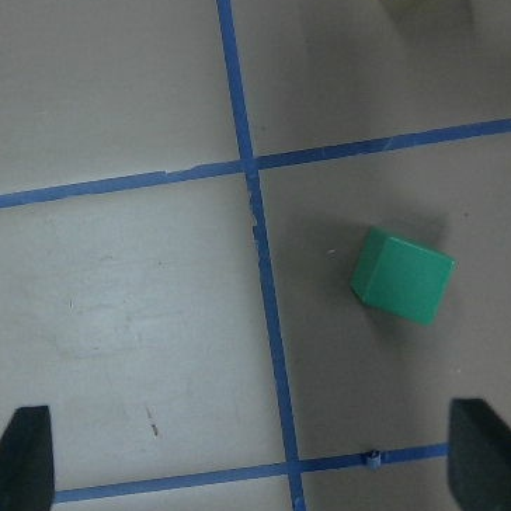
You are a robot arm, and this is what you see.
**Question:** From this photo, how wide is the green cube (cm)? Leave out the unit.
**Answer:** 6.0

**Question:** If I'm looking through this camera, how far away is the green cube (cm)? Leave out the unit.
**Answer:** 44.4

